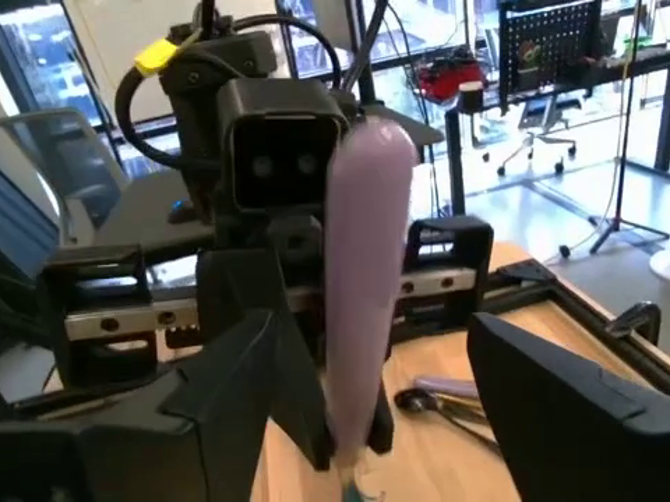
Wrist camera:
Query: How should the jaws travel relative to themselves to get to the long purple-sheen utensil at pixel 374,161? Roughly is fine.
Result: 0 centimetres left, then 4 centimetres up, then 2 centimetres back
